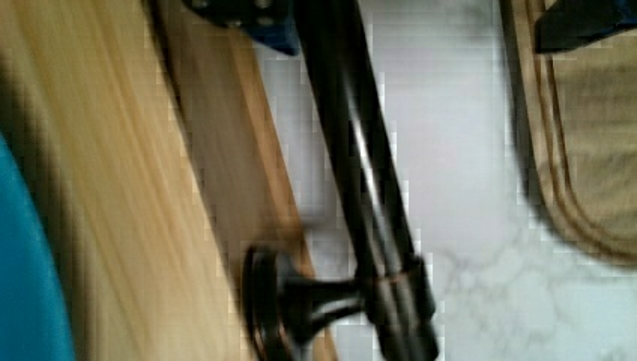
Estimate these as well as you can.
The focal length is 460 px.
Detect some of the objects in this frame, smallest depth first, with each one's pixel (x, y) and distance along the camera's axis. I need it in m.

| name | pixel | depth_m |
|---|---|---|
| blue plastic object | [35, 325] | 0.102 |
| black metal handle | [398, 300] | 0.157 |
| wooden cutting board | [580, 106] | 0.216 |

